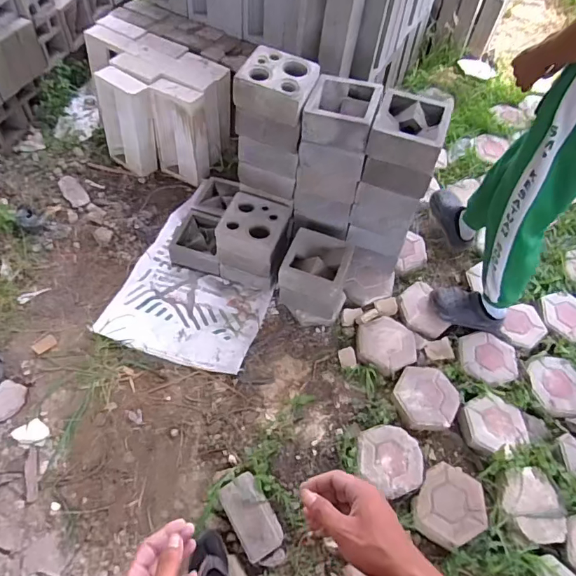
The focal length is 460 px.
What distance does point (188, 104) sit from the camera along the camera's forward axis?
174.0 cm

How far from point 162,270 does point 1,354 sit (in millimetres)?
595

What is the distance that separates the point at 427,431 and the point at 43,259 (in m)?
1.510

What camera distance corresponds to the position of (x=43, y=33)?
2.005m

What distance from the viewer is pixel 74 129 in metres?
2.109

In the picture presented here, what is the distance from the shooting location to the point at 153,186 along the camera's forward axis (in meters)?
2.012

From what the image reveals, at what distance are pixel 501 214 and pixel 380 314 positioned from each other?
1.890 ft

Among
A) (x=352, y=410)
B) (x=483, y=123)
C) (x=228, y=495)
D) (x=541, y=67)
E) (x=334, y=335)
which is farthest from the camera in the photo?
(x=483, y=123)

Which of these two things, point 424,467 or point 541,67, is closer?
point 541,67

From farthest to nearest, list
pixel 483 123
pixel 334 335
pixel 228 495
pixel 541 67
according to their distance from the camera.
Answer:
pixel 483 123
pixel 334 335
pixel 228 495
pixel 541 67

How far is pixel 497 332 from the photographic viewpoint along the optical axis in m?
1.626

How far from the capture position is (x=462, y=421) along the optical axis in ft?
4.709

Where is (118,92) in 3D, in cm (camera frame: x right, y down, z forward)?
(-65.8, -75.6, 177.4)

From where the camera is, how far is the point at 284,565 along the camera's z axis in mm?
1261

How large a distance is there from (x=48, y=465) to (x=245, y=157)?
1137 mm

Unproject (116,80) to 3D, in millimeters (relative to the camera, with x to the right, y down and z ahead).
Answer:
(-656, -793, 1754)

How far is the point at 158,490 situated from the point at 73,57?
199.9 centimetres

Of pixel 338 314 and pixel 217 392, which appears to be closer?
pixel 217 392

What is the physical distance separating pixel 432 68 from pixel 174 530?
2507mm

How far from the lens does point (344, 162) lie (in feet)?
4.605

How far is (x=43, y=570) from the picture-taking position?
1.285 m

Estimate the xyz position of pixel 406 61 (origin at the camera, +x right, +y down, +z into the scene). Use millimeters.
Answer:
(563, -1080, 2182)
